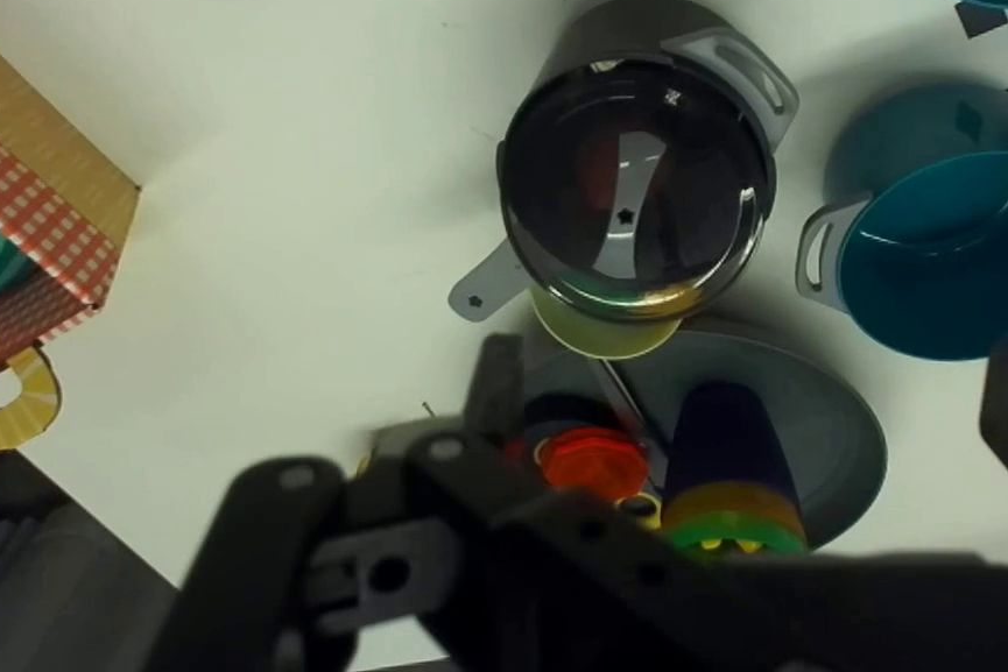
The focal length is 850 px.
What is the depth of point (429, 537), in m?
0.111
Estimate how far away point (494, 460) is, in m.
0.114
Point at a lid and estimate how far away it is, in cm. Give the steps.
Location: (634, 178)
Edges: (504, 203), (768, 178)
Apparent size = √((768 - 504)² + (203 - 178)²) = 265 px
Actual size ≈ 11.2 cm
Distance from the camera = focal length × actual size / apparent size = 850 × 11.2 / 265 = 35.9 cm
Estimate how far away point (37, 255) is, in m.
0.405
